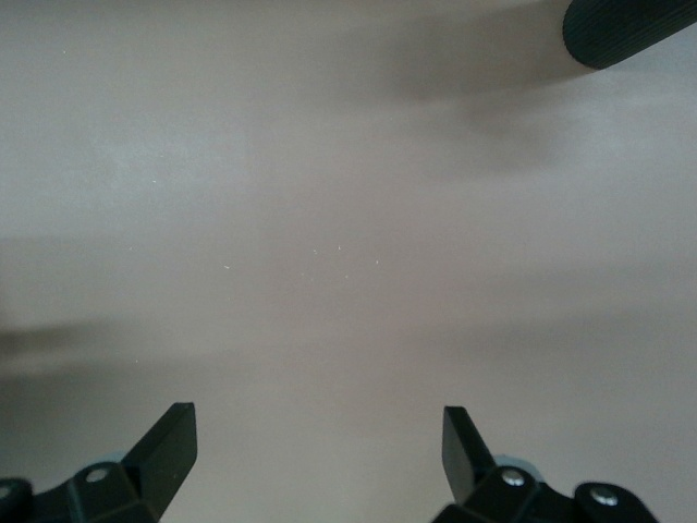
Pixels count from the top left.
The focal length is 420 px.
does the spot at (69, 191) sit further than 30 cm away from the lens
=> yes
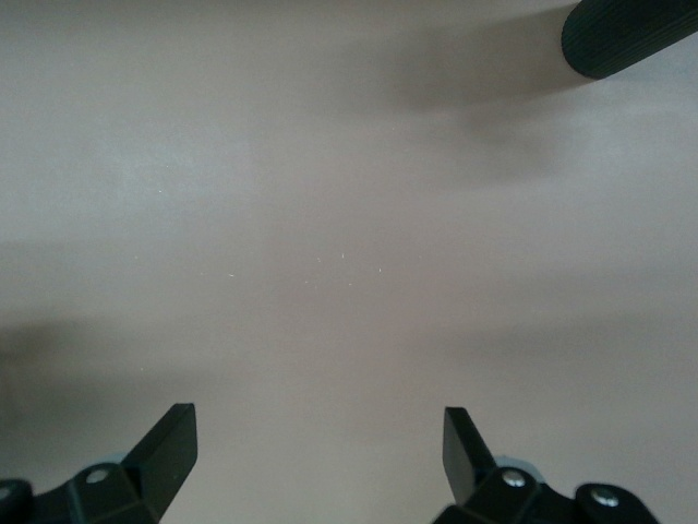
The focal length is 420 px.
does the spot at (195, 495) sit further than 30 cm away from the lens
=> yes
